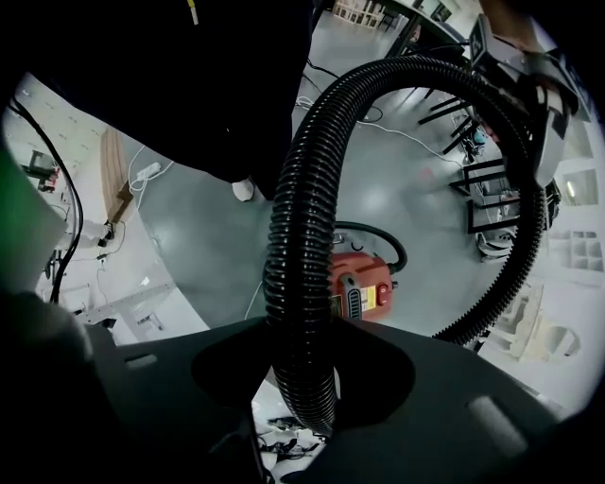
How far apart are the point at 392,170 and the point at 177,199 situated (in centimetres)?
135.8

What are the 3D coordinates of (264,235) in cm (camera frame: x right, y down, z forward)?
(-20.1, -5.3, 73.1)

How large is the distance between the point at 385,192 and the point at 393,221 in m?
0.187

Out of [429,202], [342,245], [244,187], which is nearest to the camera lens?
[342,245]

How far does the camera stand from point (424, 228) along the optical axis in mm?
811

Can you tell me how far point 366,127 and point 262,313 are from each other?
133.2cm

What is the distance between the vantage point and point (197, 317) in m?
0.708

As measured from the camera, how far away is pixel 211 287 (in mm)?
710

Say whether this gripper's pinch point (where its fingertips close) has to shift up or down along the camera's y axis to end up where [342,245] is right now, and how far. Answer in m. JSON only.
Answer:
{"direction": "up", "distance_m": 0.055}

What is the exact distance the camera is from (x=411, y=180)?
2.591 feet

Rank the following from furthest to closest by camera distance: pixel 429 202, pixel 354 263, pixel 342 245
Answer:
pixel 429 202
pixel 342 245
pixel 354 263

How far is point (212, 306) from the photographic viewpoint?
0.711 meters

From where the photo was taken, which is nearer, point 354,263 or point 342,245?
point 354,263

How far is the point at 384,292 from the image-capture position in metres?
0.329

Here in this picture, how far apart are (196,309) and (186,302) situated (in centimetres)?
7.7

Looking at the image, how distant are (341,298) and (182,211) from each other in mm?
935

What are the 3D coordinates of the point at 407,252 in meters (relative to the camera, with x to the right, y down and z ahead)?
(0.676, 0.044, 0.801)

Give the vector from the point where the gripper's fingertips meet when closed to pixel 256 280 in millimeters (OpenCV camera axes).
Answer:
(-238, 130, 625)

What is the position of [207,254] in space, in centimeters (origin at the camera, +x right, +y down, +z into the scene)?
(-52.5, 4.9, 70.6)

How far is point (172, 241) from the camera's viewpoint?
0.684 meters

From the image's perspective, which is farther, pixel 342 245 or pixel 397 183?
pixel 397 183

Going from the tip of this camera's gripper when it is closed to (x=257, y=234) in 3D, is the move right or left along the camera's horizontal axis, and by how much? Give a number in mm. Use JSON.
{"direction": "left", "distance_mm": 228}

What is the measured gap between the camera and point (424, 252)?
0.816 metres

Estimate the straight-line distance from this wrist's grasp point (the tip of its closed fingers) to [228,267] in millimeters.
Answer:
729

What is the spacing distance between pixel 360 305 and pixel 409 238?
0.792 meters

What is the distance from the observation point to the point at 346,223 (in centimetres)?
71.9
